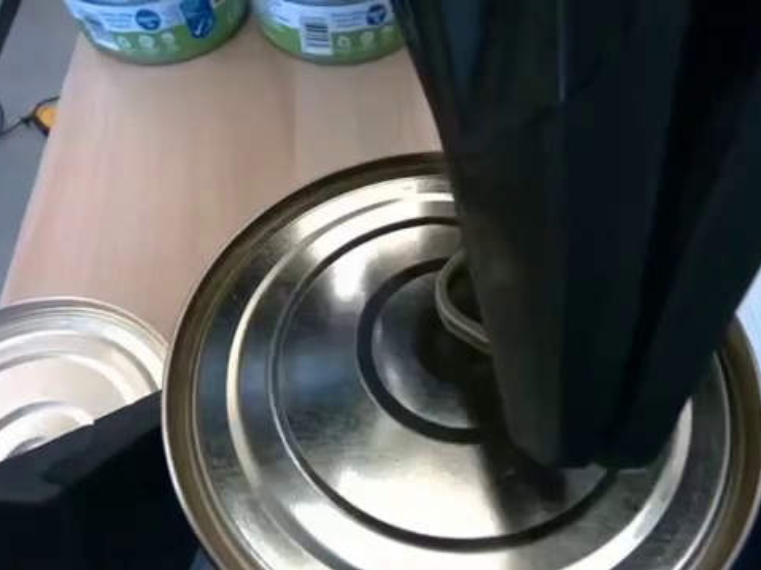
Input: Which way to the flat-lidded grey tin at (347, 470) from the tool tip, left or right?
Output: Left
